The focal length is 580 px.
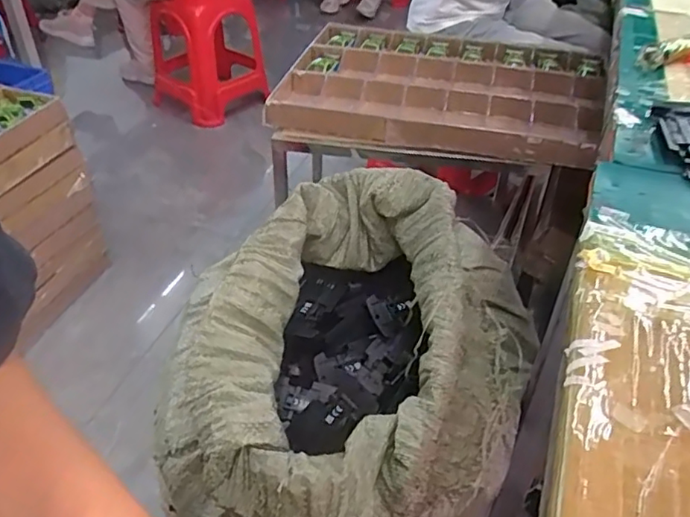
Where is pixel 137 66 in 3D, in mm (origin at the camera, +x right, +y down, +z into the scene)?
(-816, -755, 2291)

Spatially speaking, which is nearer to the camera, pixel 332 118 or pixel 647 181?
pixel 647 181

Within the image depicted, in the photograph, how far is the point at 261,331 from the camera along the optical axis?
0.525 metres

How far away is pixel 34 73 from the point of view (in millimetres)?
1869

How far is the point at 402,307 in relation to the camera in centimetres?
57.5

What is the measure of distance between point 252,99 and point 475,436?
6.505 ft

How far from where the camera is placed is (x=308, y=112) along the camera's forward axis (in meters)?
1.055

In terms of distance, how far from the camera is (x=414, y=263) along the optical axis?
554mm

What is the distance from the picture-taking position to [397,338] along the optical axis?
0.576 m

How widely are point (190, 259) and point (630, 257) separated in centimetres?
135.7

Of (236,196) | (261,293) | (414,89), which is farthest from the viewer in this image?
(236,196)

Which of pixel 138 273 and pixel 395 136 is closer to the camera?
pixel 395 136

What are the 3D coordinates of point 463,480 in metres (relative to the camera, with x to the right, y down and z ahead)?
(0.094, 0.177, 0.463)

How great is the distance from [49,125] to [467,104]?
0.889 metres

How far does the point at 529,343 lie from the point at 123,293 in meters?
1.218

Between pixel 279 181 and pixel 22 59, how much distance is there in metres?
1.227

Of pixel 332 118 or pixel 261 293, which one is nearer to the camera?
pixel 261 293

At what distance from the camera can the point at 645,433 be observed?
0.240 meters

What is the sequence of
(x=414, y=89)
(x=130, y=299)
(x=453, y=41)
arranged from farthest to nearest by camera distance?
(x=130, y=299) > (x=453, y=41) > (x=414, y=89)

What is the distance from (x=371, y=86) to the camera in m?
1.135

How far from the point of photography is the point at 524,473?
0.575 meters

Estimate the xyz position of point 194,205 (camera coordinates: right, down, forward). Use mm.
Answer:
(-436, -155, 1691)

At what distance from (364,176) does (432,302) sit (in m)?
0.177
